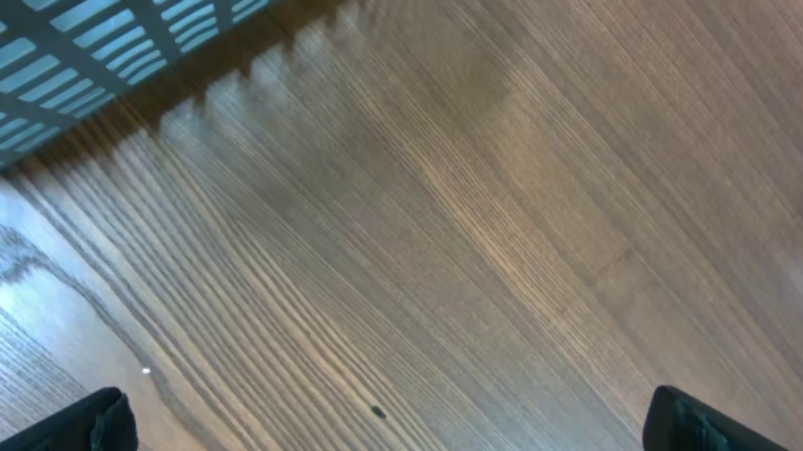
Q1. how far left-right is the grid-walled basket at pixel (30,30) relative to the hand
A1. 5.0 inches left, approximately.

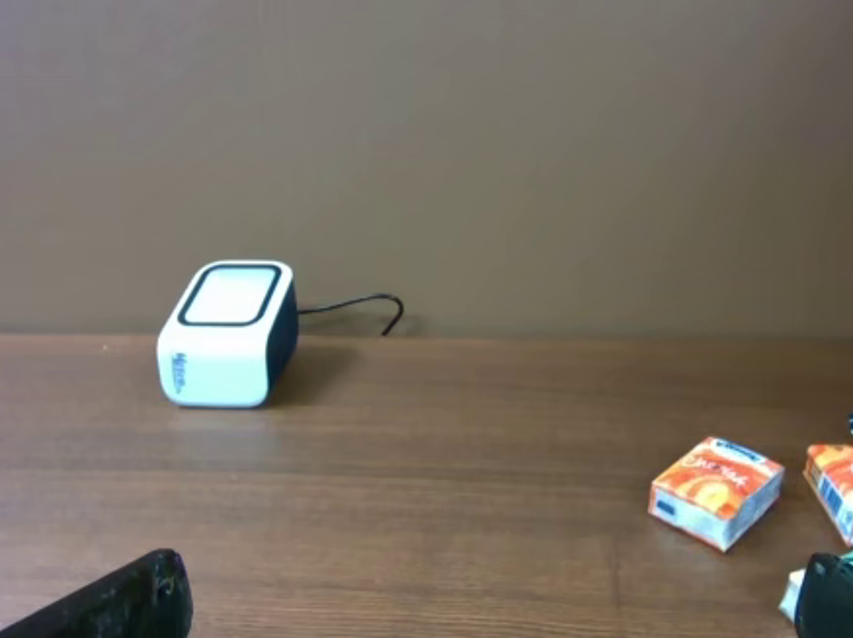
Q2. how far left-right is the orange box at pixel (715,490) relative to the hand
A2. 5.0 inches right, approximately.

